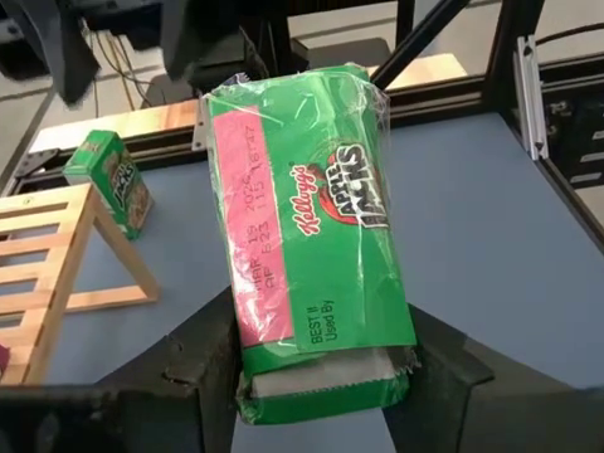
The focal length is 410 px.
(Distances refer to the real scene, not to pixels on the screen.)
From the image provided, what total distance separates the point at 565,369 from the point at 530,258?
0.386 ft

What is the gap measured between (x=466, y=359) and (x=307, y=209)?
0.125 feet

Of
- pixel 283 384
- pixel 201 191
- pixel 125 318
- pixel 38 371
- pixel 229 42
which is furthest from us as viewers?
pixel 201 191

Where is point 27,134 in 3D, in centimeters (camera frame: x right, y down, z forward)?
(-169.5, -57.2, 236.6)

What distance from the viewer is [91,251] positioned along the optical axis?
51.9cm

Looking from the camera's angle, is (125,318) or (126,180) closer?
(125,318)

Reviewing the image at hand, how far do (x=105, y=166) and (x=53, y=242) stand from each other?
180mm

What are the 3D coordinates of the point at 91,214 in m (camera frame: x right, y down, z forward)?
(-0.181, -0.010, 0.336)

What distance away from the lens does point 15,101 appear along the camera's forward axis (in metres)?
2.656

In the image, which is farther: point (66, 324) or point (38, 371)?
point (66, 324)

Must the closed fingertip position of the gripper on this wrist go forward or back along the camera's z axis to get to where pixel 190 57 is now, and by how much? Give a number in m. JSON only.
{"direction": "forward", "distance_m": 0.089}

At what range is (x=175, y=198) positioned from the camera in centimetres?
56.6

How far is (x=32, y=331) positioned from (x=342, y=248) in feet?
0.845

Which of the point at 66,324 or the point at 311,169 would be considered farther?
the point at 66,324

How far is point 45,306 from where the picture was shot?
26.1 centimetres

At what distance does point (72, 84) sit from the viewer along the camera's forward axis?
194mm

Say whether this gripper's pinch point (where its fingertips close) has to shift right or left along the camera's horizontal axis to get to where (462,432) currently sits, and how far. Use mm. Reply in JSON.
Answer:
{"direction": "right", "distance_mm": 23}

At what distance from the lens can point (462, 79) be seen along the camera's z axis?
0.635 metres

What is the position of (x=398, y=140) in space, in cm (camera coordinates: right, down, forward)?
(13.4, -12.2, 59.0)

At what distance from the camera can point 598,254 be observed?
17.31 inches

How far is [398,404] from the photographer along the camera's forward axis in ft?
0.272

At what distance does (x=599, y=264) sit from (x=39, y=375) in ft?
1.654

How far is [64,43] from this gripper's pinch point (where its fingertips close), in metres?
0.184

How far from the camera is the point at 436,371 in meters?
0.069

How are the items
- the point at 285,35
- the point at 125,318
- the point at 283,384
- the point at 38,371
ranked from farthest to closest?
the point at 285,35 > the point at 125,318 > the point at 38,371 > the point at 283,384

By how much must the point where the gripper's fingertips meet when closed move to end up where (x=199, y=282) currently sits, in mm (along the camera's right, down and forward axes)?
(-121, 45, 357)
